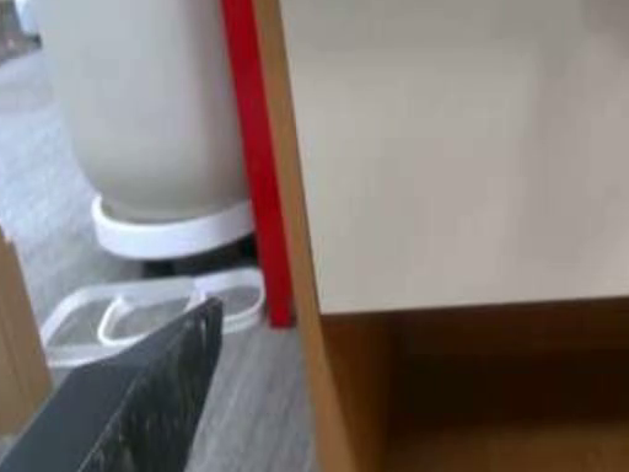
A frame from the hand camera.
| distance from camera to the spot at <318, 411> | 14 in. |
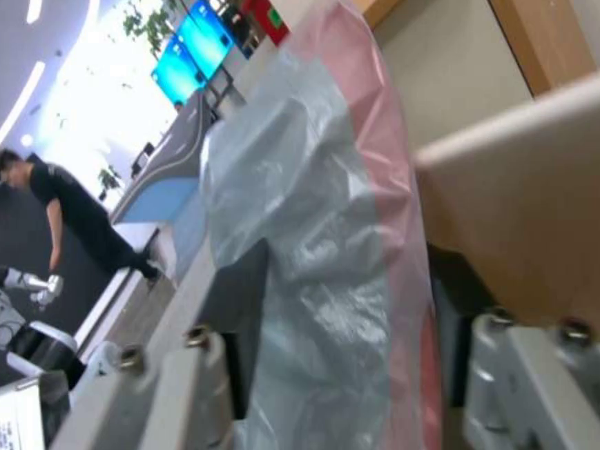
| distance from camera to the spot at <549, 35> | 13 in. |
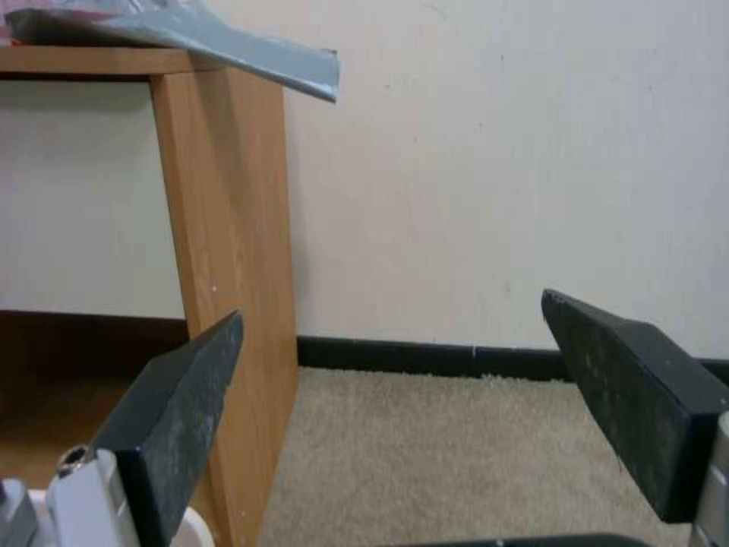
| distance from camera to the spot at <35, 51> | 10 in. |
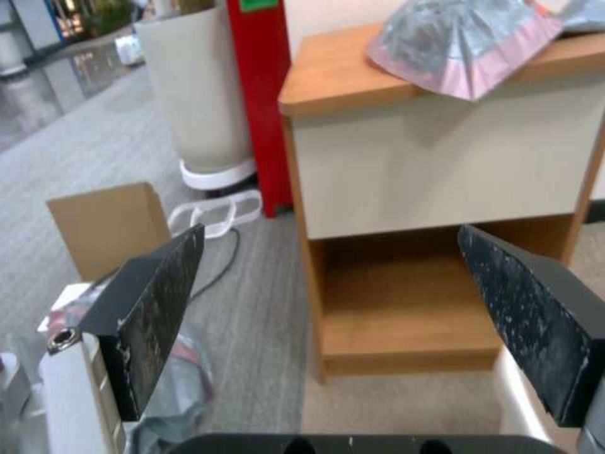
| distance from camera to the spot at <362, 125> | 15 in. |
